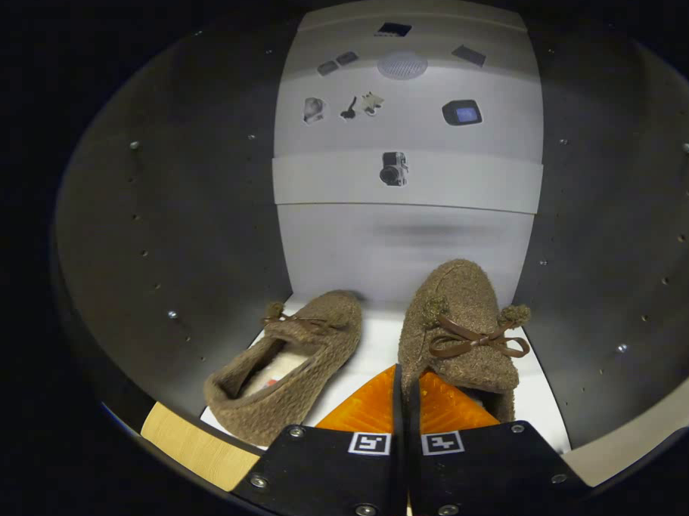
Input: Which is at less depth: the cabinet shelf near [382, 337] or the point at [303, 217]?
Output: cabinet shelf near [382, 337]
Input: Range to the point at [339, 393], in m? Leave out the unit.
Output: 0.206
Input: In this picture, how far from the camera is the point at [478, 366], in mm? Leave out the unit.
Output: 105
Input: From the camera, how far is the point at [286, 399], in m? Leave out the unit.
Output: 0.142
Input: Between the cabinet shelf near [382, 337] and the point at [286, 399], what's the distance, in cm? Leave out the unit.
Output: 16.4
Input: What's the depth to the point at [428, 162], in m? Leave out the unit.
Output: 0.250
